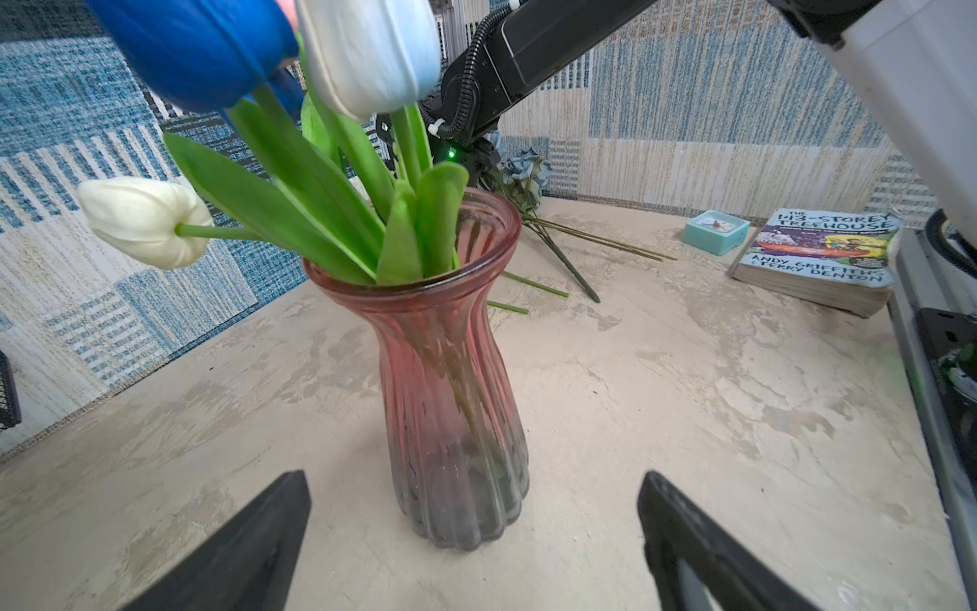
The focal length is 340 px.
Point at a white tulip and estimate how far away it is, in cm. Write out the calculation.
Location: (134, 211)
Endpoints: (135, 259), (149, 180)
Span in pixels = √((149 - 135)² + (259 - 180)²) = 80 px
Actual span ≈ 2.9 cm
Distance = focal length · actual span / span in pixels = 340 · 2.9 / 80 = 12.3 cm
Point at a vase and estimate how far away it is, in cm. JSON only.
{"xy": [456, 438], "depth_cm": 19.0}
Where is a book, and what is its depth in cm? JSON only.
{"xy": [819, 255], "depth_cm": 41.9}
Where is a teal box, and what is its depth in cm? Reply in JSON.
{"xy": [717, 232], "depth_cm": 48.8}
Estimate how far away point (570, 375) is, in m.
0.357
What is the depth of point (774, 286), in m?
0.415
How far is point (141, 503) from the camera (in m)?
0.305
